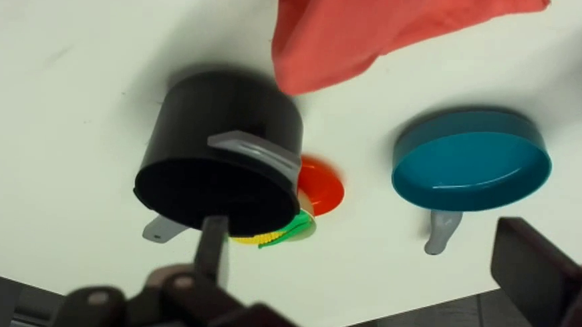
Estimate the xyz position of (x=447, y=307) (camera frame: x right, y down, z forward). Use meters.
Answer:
(0.339, 0.316, 1.083)

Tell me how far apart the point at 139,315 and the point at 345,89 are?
0.925 ft

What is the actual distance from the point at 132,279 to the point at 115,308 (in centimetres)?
67.0

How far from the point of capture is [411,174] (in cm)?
43.2

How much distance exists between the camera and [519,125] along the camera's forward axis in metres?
0.36

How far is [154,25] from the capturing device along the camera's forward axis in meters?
0.33

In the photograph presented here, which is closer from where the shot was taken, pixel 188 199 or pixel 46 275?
pixel 188 199

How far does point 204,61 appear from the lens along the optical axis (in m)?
0.35

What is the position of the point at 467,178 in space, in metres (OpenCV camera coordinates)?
(0.151, 0.013, 0.433)

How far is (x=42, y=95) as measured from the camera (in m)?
0.39

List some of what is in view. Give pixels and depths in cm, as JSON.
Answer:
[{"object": "teal pan", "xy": [470, 126], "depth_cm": 36.0}]

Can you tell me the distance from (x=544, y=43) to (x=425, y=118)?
0.313 ft

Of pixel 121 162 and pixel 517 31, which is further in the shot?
pixel 121 162

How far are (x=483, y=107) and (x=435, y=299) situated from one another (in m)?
0.42

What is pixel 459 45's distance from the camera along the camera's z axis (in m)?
0.33

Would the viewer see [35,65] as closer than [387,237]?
Yes

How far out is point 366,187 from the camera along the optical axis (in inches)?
18.71

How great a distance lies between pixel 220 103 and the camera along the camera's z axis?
32.6 centimetres
